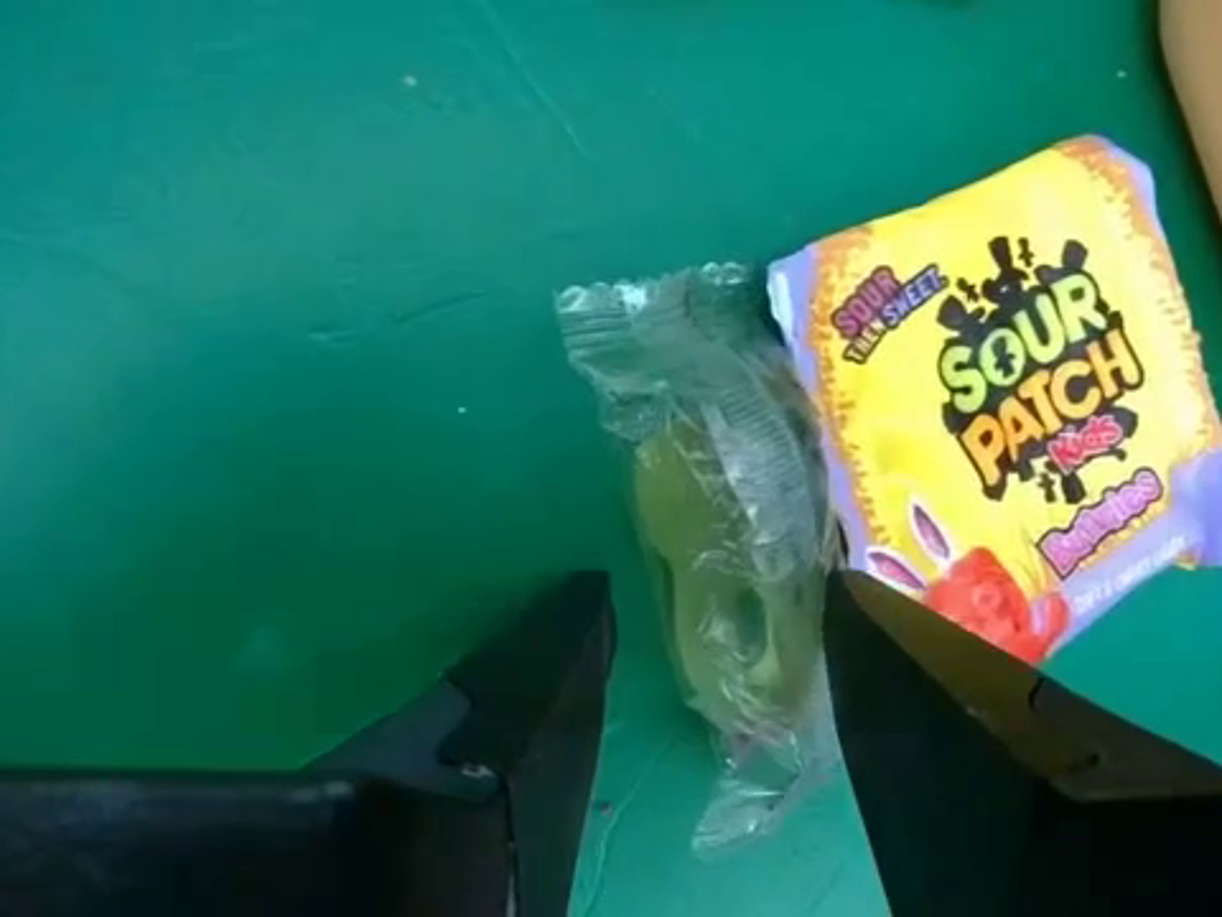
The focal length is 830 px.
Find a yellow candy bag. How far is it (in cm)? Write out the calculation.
Pixel: (994, 342)
Edge pixels: (947, 195), (1081, 628)
Size in pixels = sqrt((1081 - 947)^2 + (628 - 195)^2) = 453 px
True size: about 7.1 cm
Distance = focal length * true size / size in pixels = 830 * 7.1 / 453 = 13.0 cm
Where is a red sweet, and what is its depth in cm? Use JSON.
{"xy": [976, 594], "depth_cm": 12.3}
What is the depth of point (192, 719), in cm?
9.0
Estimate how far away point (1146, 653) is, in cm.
15.2
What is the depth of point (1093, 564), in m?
0.13
